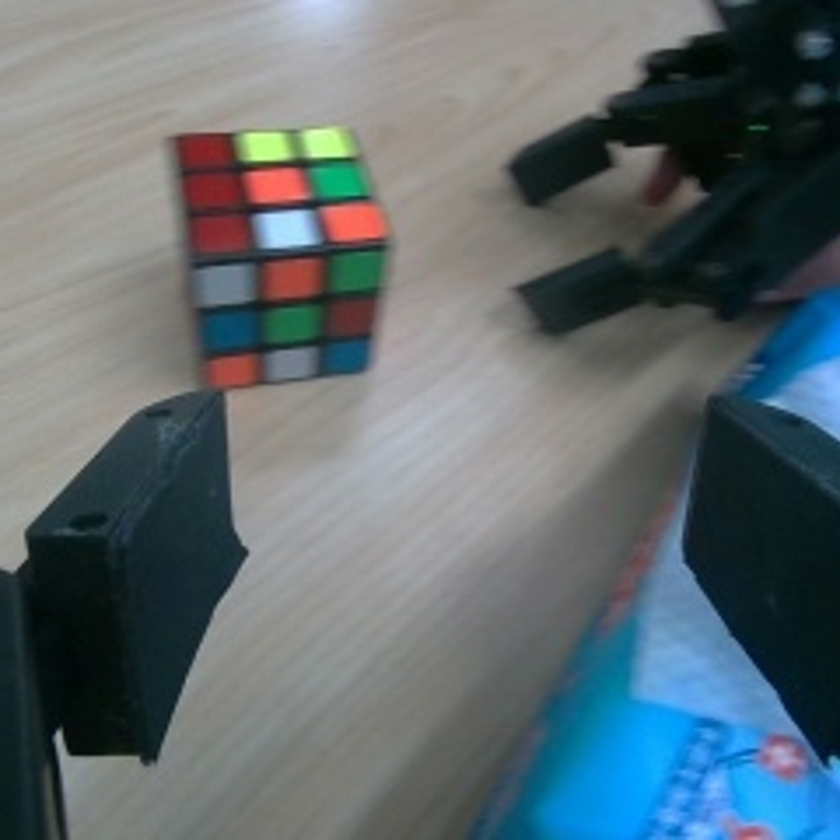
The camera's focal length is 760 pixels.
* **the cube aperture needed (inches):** 2.1
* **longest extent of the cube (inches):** 3.0
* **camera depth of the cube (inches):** 8.1
